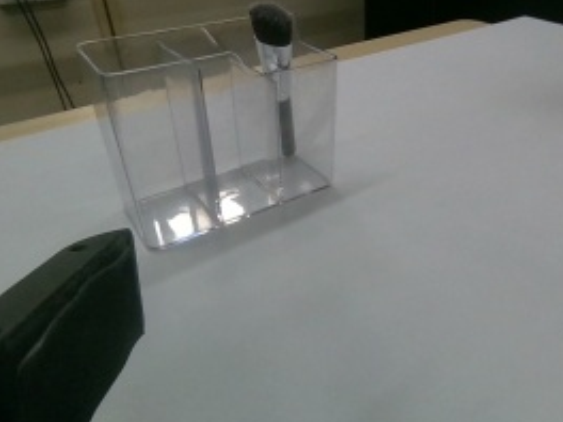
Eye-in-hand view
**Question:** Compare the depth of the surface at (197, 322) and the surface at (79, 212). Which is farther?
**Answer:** It would be the surface at (79, 212).

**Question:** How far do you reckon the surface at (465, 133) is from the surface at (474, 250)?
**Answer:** Best guess: 0.148 m.

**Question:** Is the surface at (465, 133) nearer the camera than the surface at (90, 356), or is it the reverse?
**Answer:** The closer one is the surface at (90, 356).

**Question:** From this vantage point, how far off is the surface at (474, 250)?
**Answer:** The surface at (474, 250) sits about 0.250 m away.

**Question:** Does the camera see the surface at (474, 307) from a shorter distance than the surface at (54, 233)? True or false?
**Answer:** True

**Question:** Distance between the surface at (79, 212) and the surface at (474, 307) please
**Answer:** It's about 0.238 m.

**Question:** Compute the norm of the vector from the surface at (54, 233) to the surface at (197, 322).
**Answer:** The distance is about 0.120 m.

